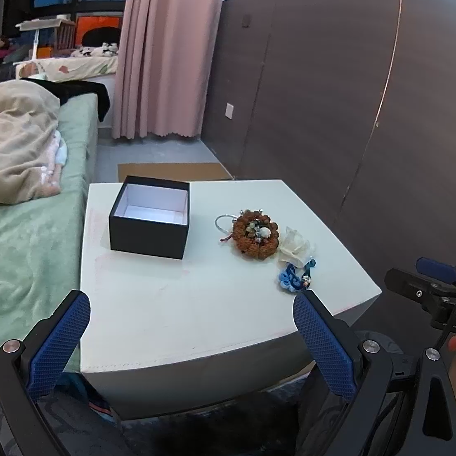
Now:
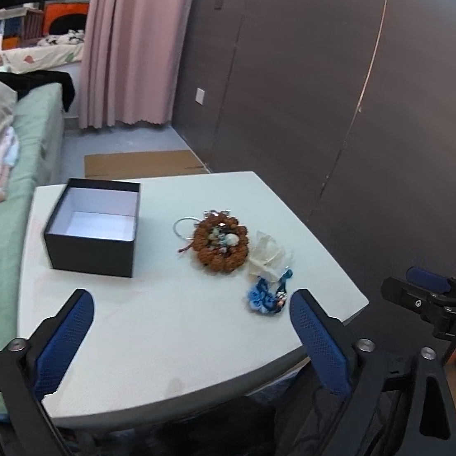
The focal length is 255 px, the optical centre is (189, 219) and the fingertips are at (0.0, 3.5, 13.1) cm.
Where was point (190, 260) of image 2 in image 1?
[230, 248]
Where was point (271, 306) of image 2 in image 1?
[298, 285]
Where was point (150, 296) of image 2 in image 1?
[197, 274]
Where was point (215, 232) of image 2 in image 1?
[251, 225]
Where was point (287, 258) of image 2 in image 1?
[311, 249]
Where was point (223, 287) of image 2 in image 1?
[258, 271]
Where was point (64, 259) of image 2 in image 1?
[123, 241]
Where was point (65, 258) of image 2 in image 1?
[125, 240]
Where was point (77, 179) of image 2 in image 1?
[133, 177]
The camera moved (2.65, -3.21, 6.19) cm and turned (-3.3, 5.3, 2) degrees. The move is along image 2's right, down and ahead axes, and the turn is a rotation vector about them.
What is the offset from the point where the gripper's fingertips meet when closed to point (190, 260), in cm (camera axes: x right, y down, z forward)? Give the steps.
In image 1: (230, 248)
Lens distortion: small
Corrected for the turn = (230, 248) rotated by (3.3, -5.3, -2) degrees = (207, 232)
Parallax in y = 232 − 260 = -28 px
Pixels from centre = 232 − 219 = 13 px
Depth = (focal length × move down − pixels from centre × move ahead) ÷ parallax = (255 × (-3.21) − 13 × 6.19) ÷ (-28) = (-818.55 − 80.47) ÷ (-28) = -899.02 ÷ (-28) = 32.1 cm
Right of the camera ≈ 0.0 cm
Down from the camera ≈ 5.3 cm
From the fingertips = (right, down, depth) − fingertips = (0.0, 5.3, 32.1) − (0.0, 3.5, 13.1) = (0.0, 1.8, 19.0) cm
Would the fingertips close on that exact spot? no
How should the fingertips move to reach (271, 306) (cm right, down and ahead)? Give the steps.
In image 1: (298, 285)
Lens distortion: large, but it has little effect on this depth
Corrected for the turn = (298, 285) rotated by (3.3, -5.3, -2) degrees = (272, 264)
Parallax in y = 264 − 306 = -42 px
Pixels from centre = 264 − 219 = 45 px
Depth = (focal length × move down − pixels from centre × move ahead) ÷ parallax = (255 × (-3.21) − 45 × 6.19) ÷ (-42) = (-818.55 − 278.55) ÷ (-42) = -1097.1 ÷ (-42) = 26.1 cm
Right of the camera ≈ 9.1 cm
Down from the camera ≈ 9.7 cm
From the fingertips = (right, down, depth) − fingertips = (9.1, 9.7, 26.1) − (0.0, 3.5, 13.1) = (9.1, 6.2, 13.0) cm
Would the fingertips close on that exact spot? no
